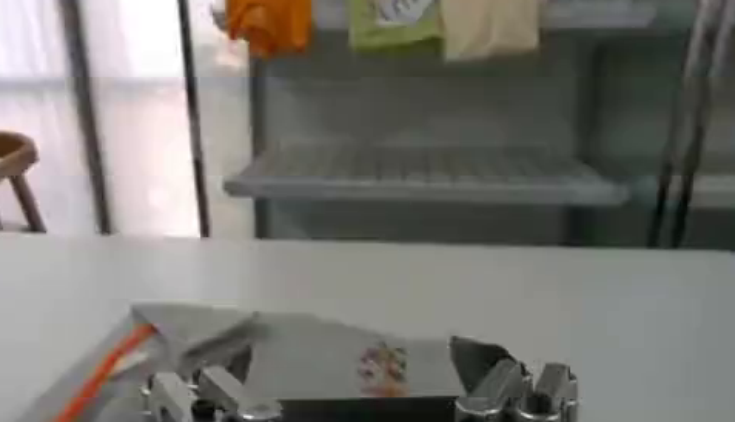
Question: the depth at the point at x=210, y=324?
Answer: Looks like 0.36 meters.

Question: How much distance separates the camera from the point at x=438, y=133?
Answer: Looks like 1.51 meters.

Question: Tell me the distance from the camera to the point at x=634, y=144.
Answer: 1.37 meters from the camera.

Question: The point at x=142, y=277 and the point at x=438, y=133: distance?
Answer: Looks like 1.12 meters.

Question: How much more distant from the viewpoint is the point at x=14, y=156 than the point at x=142, y=277?
Answer: Estimated 0.96 meters.

Question: Can you see whether the point at x=438, y=225 or the point at x=322, y=262 is farther from the camera?
Answer: It's the point at x=438, y=225.

